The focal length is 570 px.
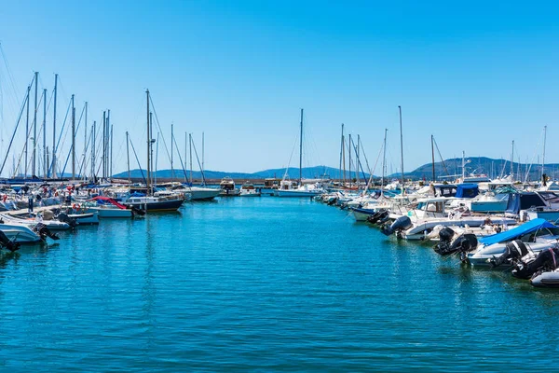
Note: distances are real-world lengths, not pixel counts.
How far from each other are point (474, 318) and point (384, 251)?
17.2 m

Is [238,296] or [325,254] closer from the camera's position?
[238,296]

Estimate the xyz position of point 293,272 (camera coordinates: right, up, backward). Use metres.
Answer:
(0.71, -4.21, -27.94)

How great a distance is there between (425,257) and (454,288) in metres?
9.23

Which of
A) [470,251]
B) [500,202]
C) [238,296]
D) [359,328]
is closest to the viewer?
[359,328]

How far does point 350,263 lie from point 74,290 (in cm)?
1458

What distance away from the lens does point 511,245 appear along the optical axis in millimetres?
26766

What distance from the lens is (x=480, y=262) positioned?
28328 mm

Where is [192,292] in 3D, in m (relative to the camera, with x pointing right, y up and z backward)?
(-3.51, -4.26, -23.02)

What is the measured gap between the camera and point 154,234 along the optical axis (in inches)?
1844

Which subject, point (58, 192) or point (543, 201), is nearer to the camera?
point (543, 201)

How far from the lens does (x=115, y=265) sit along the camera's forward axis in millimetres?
30344

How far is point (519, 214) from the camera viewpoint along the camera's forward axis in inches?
1549

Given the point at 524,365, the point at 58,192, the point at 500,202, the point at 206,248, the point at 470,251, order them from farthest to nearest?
the point at 58,192, the point at 500,202, the point at 206,248, the point at 470,251, the point at 524,365

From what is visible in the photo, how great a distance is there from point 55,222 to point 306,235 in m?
20.3

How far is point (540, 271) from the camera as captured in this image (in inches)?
945

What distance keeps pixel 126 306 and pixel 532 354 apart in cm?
1348

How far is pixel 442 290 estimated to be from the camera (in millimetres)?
23875

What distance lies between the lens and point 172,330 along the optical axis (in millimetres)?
17531

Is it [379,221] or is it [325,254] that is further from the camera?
[379,221]

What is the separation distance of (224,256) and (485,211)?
2692 cm

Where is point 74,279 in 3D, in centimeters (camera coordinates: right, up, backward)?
(-940, -426, -2627)

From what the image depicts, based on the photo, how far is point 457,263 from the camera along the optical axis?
3036 centimetres
